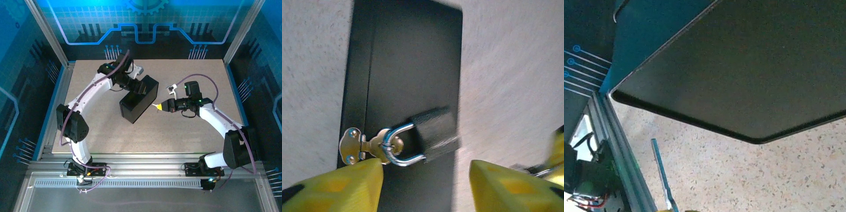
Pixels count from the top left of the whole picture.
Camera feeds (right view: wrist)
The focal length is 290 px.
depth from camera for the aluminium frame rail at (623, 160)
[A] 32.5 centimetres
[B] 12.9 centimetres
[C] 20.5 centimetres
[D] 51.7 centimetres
D

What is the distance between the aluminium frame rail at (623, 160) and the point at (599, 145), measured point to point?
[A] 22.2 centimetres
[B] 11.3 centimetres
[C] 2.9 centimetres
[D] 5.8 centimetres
B

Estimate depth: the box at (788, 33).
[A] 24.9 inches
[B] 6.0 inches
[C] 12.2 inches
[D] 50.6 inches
B

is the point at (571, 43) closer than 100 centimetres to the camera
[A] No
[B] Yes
B

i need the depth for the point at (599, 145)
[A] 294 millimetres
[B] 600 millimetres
B

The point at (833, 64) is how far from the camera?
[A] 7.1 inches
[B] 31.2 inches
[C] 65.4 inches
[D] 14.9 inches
A

